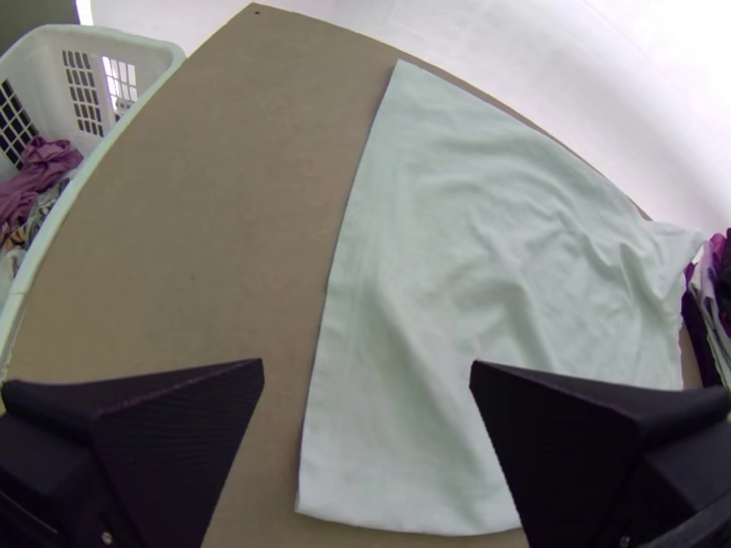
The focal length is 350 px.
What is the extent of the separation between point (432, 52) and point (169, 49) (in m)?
0.37

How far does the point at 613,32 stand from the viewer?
30.5 cm

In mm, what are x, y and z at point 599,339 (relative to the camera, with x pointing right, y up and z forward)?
(286, -79, 354)

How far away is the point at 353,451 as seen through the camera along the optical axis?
9.53 inches

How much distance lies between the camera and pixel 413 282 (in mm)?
300

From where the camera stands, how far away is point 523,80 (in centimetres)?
44.8

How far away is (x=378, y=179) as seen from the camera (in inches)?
12.72

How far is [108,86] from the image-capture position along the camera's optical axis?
0.38m

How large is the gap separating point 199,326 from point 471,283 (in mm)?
238

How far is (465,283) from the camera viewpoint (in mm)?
315

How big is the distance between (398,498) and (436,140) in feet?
1.16

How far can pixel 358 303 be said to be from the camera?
280 millimetres

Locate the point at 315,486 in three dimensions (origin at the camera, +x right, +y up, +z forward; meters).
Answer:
(-0.037, -0.158, 0.225)

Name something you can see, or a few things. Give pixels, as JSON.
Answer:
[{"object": "laundry basket", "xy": [29, 267]}, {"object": "mauve cloth", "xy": [20, 198]}]

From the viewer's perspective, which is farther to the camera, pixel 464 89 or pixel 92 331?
pixel 464 89

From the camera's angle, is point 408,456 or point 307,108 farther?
point 307,108

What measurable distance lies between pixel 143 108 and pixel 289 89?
15.8cm

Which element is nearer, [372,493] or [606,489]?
[606,489]
